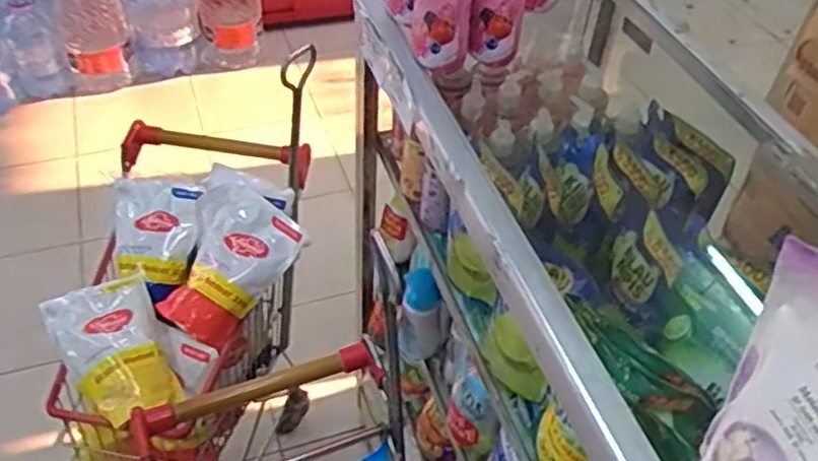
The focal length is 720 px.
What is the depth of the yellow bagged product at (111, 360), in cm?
115.1
